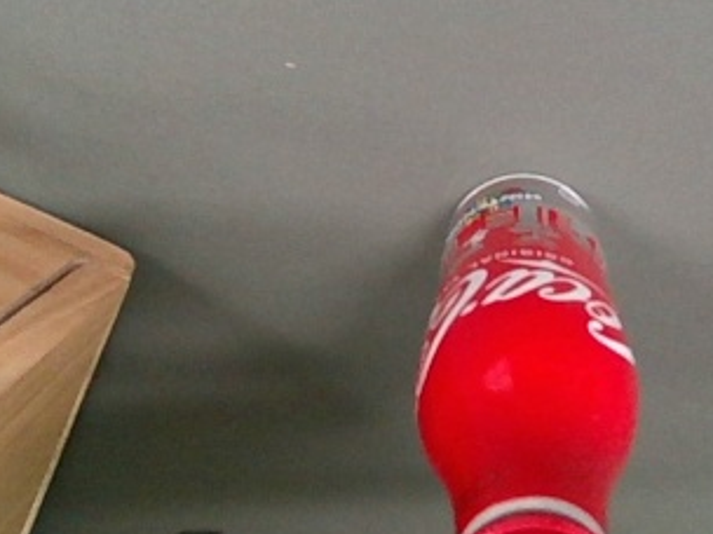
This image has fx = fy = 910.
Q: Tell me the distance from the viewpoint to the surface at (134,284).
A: 0.33 m
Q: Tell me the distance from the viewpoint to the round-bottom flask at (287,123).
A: round-bottom flask not visible
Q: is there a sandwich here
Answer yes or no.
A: no
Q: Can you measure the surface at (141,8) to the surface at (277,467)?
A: 0.17 m
